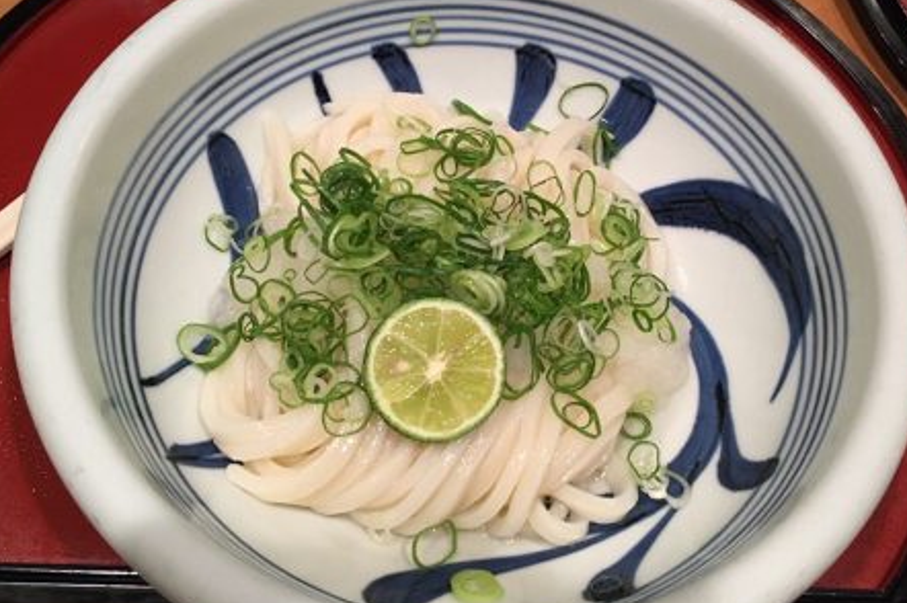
Input: Is the width of the sliced green citrus above 2 centimetres?
Output: Yes
Input: Is the width of the udon noodle above 25 centimetres?
Output: No
Input: Tell me how far into the scene the sliced green citrus sits, measured from the camera. Measure in centimetres.
Output: 35.4 centimetres
Input: Depth to the udon noodle, please. Measure in centimetres.
Output: 36.3 centimetres
